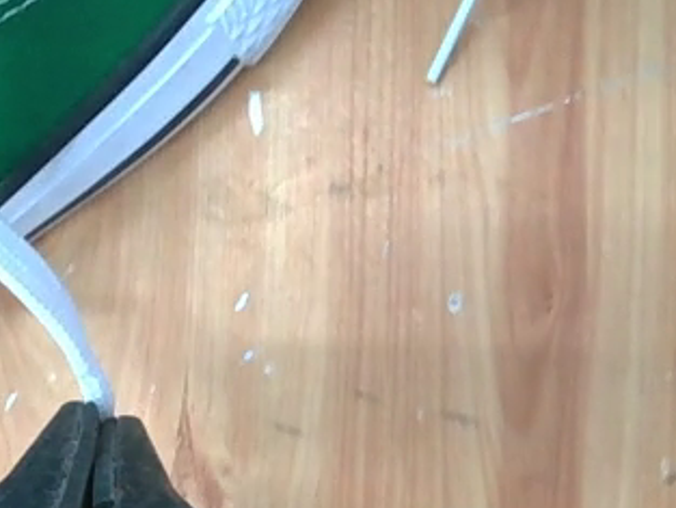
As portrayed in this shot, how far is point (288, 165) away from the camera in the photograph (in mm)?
187

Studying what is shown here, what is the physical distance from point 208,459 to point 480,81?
89 millimetres

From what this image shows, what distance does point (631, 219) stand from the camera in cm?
17.8

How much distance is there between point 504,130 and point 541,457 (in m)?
0.06

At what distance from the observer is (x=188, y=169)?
0.19 m

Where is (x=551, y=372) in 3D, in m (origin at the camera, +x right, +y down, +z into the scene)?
(0.037, 0.022, 0.176)

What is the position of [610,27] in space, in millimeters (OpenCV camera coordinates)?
(47, -40, 184)

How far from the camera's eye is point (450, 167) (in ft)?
0.60

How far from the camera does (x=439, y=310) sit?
0.591 ft

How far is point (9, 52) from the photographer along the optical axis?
157mm

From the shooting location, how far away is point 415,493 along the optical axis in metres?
0.18

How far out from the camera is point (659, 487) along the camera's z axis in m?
0.17

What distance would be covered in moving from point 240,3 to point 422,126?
4.2 cm

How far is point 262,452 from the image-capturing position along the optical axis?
18.0cm

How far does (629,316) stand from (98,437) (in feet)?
0.32

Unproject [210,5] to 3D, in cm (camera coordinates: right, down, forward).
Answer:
(-2.3, -4.4, 16.7)

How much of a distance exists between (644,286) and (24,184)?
11.2 centimetres

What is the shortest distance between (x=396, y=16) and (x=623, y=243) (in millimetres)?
60
